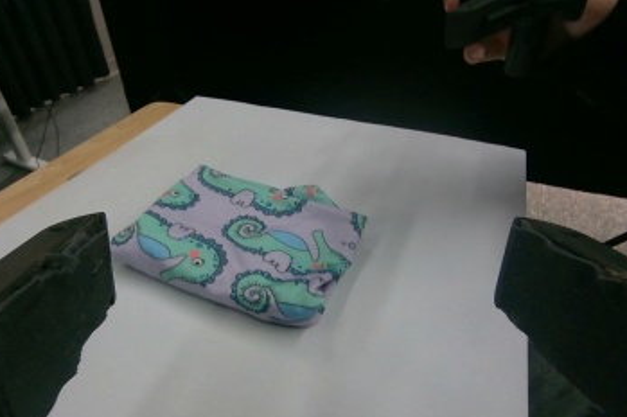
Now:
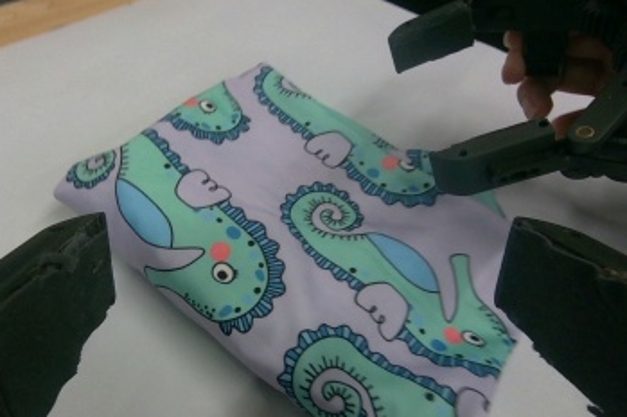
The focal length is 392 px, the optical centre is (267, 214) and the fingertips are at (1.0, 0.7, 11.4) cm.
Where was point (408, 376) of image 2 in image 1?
[289, 281]
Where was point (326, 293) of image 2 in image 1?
[248, 259]
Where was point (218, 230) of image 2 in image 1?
[191, 246]
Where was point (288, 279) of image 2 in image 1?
[228, 257]
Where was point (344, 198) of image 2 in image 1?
[254, 220]
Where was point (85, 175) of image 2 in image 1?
[120, 239]
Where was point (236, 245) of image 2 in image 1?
[201, 249]
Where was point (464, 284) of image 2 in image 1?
[321, 243]
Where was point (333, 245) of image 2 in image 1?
[250, 240]
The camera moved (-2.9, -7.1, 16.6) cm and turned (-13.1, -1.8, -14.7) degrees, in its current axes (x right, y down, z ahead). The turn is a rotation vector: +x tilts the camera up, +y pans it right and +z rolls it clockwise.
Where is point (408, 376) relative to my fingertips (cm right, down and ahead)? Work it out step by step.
Same point in image 1: (289, 281)
Lens distortion: small
Without the rotation = (289, 281) rotated by (13.1, 1.8, 14.7) degrees = (295, 197)
Parallax in y = 197 - 376 = -179 px
Pixels from centre = 197 - 214 = -17 px
Depth = (focal length * move down - pixels from centre * move ahead) / parallax = (392 * (-7.1) - (-17) * 16.6) / (-179) = (-2783.2 - (-282.2)) / (-179) = -2501 / (-179) = 14.0 cm
Right of the camera = (x - centre x) * depth / focal length = (408 - 267) * 14.0 / 392 = 5.0 cm
Down from the camera = (y - centre y) * depth / focal length = (376 - 214) * 14.0 / 392 = 5.8 cm
From the fingertips = (right, down, depth) - fingertips = (5.0, 5.8, 14.0) - (1.0, 0.7, 11.4) = (4.0, 5.1, 2.6) cm
Between the fingers? no
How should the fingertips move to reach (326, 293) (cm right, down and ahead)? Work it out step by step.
Same point in image 1: (248, 259)
Lens distortion: small
Without the rotation = (248, 259) rotated by (13.1, 1.8, 14.7) degrees = (261, 165)
Parallax in y = 165 - 293 = -128 px
Pixels from centre = 165 - 214 = -49 px
Depth = (focal length * move down - pixels from centre * move ahead) / parallax = (392 * (-7.1) - (-49) * 16.6) / (-128) = (-2783.2 - (-813.4)) / (-128) = -1969.8 / (-128) = 15.4 cm
Right of the camera = (x - centre x) * depth / focal length = (326 - 267) * 15.4 / 392 = 2.3 cm
Down from the camera = (y - centre y) * depth / focal length = (293 - 214) * 15.4 / 392 = 3.1 cm
From the fingertips = (right, down, depth) - fingertips = (2.3, 3.1, 15.4) - (1.0, 0.7, 11.4) = (1.3, 2.4, 4.0) cm
Between the fingers? no
